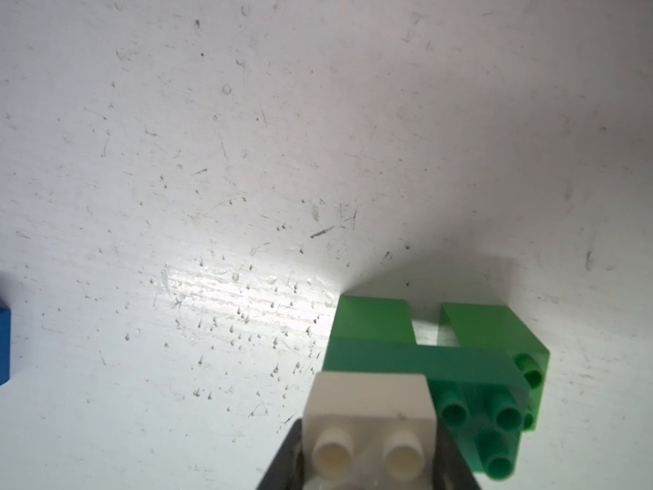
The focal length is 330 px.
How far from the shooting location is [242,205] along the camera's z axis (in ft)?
0.490

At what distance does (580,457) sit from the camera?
0.154m

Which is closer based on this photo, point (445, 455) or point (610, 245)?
point (445, 455)

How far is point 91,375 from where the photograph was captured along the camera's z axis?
0.591 ft

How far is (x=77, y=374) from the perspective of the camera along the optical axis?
181mm

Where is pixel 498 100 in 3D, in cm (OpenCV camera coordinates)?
(7.0, -5.5, 12.5)

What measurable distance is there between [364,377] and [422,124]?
96 millimetres

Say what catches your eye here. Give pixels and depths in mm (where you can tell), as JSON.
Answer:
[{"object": "green lego assembly", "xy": [434, 358]}, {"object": "white lego brick", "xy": [371, 444], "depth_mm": 74}]

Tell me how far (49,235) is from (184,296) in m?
0.063

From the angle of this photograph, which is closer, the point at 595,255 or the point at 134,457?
the point at 595,255

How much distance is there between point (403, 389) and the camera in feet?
0.268

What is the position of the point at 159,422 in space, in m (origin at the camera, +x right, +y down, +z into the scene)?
(-0.085, 0.086, 0.182)

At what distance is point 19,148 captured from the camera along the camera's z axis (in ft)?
0.515

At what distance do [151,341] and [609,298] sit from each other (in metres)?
0.218

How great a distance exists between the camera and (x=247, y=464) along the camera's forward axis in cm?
18.2

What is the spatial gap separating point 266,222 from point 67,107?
90 millimetres

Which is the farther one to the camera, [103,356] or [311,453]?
[103,356]

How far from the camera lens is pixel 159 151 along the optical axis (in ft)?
0.488
